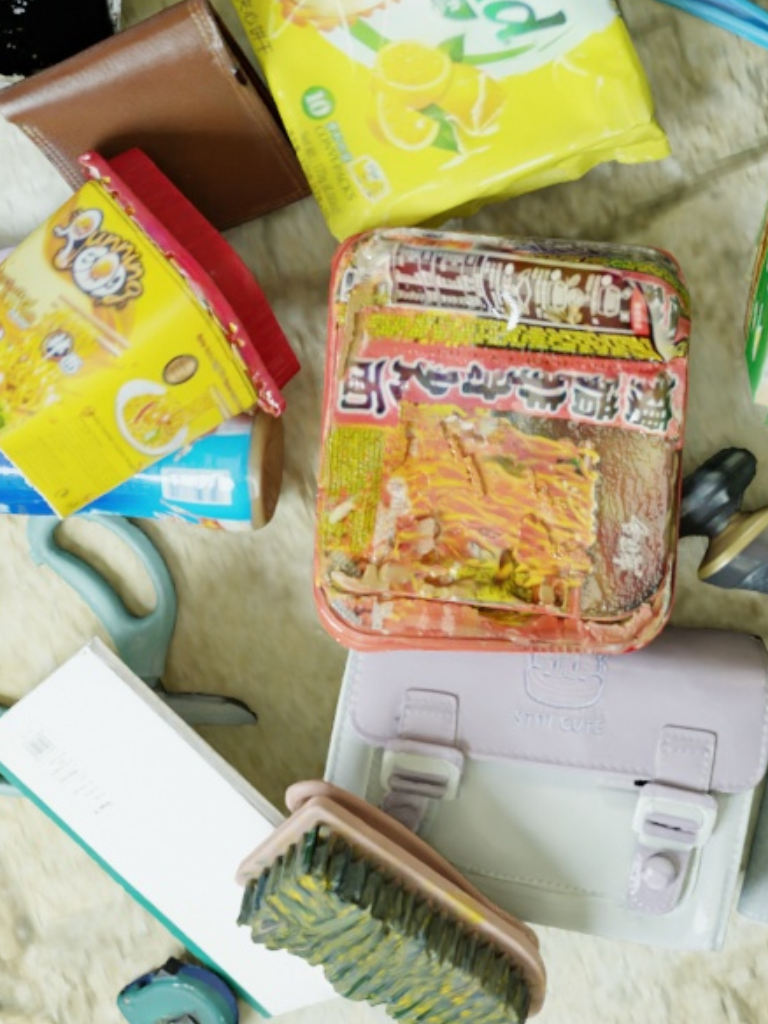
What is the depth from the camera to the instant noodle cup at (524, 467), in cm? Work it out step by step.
Edge pixels: (500, 236), (500, 650)
Physical span across the view ~ 18.8 cm
Apparent span = 650 - 236 = 414 px
Focal length ~ 1610 px
Depth = focal length * physical span / apparent span = 1610 * 18.8 / 414 = 73.1 cm
